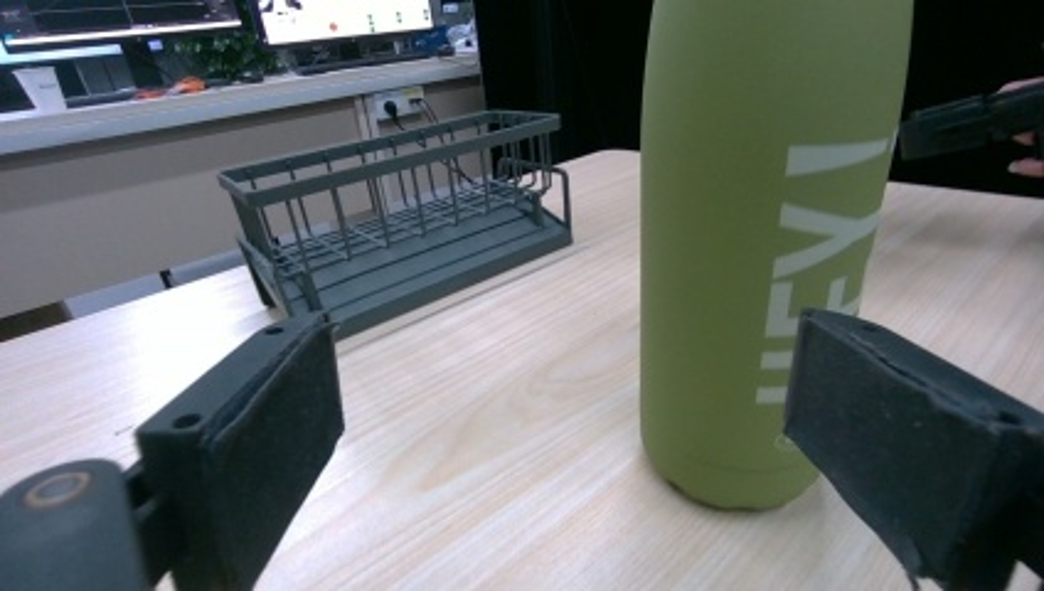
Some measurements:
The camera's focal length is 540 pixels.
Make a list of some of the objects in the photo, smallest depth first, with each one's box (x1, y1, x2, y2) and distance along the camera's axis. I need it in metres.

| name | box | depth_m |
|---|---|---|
| green water bottle | [640, 0, 914, 510] | 0.129 |
| white paper cup | [15, 66, 66, 113] | 1.256 |
| white power outlet | [372, 86, 424, 121] | 1.697 |

